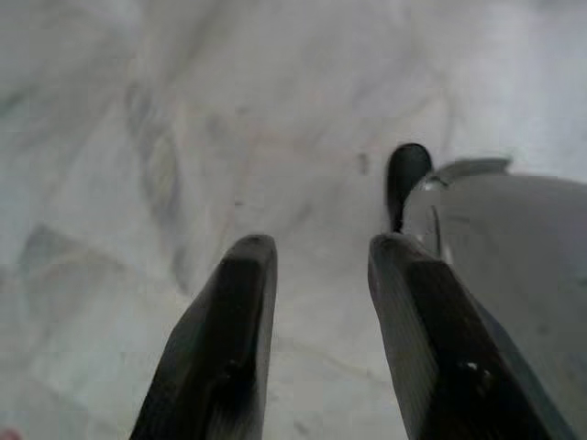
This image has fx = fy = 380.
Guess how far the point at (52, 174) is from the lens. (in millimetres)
~775 mm
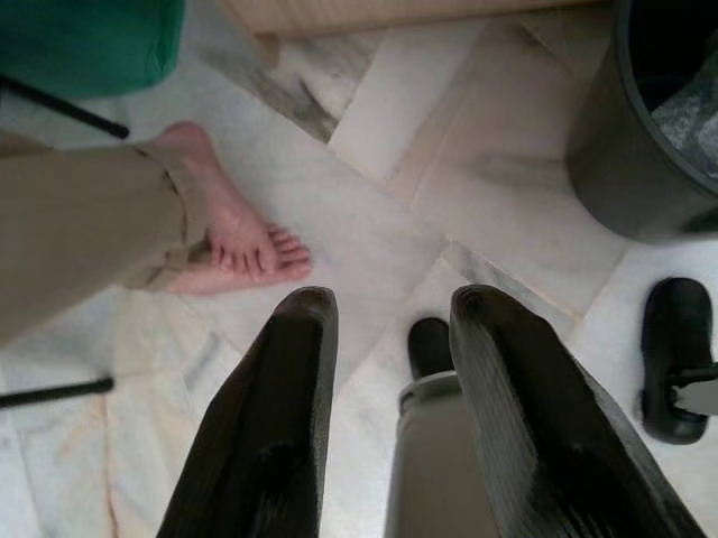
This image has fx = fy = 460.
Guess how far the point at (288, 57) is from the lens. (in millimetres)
~716 mm
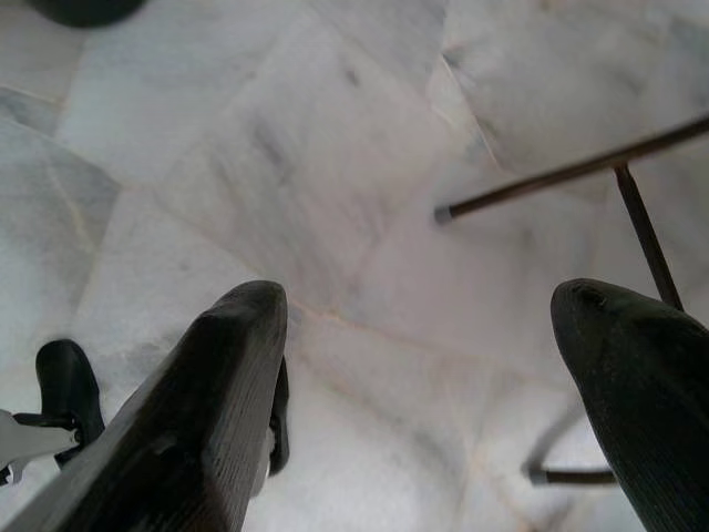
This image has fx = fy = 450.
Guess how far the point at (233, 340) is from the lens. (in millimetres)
~69 mm
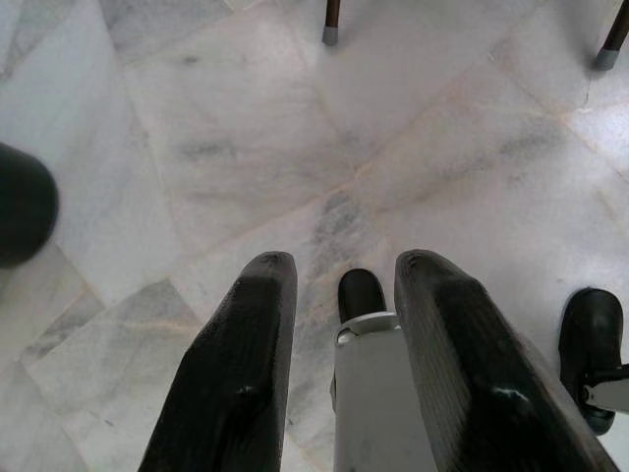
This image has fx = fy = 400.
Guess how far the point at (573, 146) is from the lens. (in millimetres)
~597 mm
